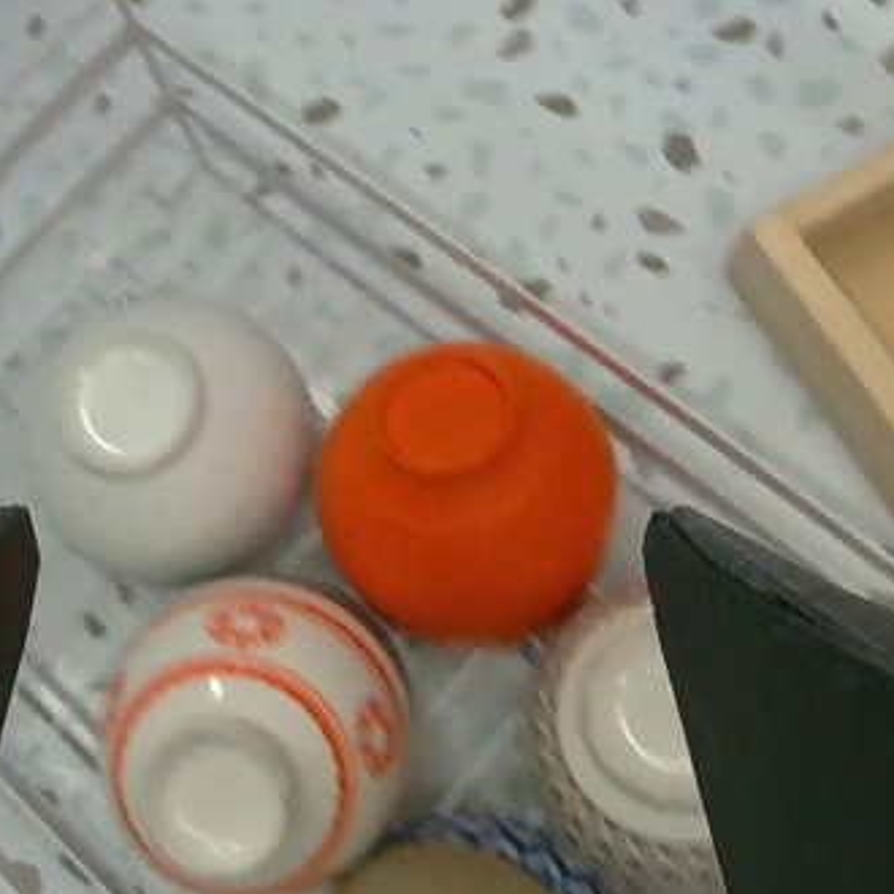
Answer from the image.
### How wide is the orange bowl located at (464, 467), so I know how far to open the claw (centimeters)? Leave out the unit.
10

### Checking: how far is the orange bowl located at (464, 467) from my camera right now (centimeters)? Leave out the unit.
35

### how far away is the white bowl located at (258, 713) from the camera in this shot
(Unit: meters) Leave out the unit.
0.33

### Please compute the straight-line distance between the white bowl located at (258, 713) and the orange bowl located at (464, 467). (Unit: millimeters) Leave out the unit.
102

